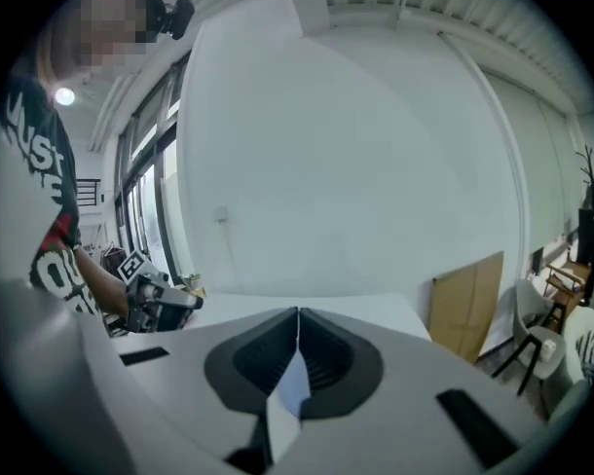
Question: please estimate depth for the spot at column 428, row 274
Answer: 561mm

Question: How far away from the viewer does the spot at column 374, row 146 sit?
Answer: 561mm

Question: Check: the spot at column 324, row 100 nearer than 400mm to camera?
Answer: no

